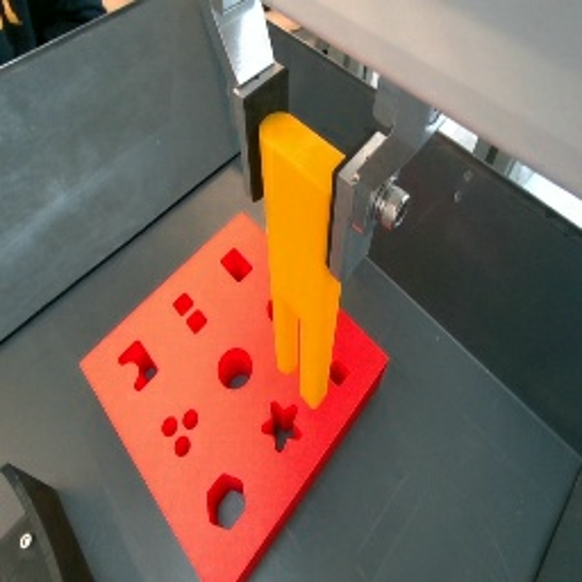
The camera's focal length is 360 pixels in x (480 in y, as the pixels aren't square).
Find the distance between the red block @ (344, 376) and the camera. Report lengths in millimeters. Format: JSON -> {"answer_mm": 369}
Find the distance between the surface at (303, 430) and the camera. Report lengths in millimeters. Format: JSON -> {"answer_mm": 335}
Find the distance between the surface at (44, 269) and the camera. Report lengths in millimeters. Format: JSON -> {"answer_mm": 453}
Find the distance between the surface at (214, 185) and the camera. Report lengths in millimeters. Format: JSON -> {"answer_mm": 549}
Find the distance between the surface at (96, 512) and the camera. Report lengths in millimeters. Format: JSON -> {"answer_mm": 351}
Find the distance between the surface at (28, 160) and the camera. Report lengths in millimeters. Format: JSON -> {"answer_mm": 446}
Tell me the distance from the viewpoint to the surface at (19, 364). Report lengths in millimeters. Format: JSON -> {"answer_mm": 421}
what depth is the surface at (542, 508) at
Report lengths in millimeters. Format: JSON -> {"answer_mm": 347}
